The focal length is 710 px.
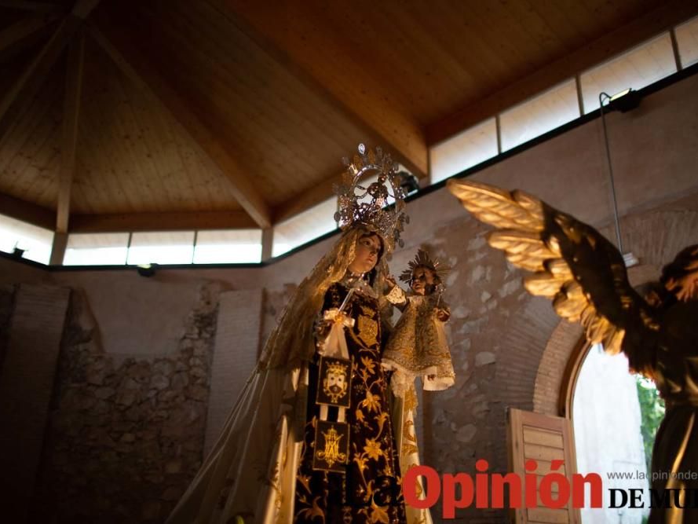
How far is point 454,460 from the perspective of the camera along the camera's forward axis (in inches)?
237

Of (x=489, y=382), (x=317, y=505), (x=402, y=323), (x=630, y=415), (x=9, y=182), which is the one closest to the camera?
(x=317, y=505)

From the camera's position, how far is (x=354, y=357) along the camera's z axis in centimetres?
408

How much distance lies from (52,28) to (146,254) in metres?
3.20

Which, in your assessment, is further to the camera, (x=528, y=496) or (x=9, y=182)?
(x=9, y=182)

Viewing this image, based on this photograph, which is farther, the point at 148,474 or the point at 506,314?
the point at 148,474

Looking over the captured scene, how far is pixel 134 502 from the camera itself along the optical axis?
768 centimetres

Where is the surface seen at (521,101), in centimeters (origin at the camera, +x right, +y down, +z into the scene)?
(174, -161, 712)

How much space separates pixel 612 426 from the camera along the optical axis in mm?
10371

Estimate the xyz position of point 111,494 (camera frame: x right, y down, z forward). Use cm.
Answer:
(-256, 250, 772)

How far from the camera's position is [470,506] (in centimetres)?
570

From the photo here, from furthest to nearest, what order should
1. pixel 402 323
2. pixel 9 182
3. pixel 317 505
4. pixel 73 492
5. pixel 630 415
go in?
pixel 630 415 > pixel 9 182 > pixel 73 492 > pixel 402 323 > pixel 317 505

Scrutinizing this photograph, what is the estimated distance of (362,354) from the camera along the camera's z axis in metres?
4.12

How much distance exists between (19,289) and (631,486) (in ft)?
27.4

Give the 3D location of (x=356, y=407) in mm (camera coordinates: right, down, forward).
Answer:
(44, 804, 3941)

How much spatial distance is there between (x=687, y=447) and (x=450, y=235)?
4848mm

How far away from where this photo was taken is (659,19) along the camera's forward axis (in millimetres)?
6187

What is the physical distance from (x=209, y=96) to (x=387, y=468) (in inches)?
215

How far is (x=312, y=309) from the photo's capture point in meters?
4.08

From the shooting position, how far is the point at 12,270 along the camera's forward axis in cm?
865

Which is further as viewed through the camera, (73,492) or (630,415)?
(630,415)

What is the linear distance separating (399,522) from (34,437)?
18.2 ft

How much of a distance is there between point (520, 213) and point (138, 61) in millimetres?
5895
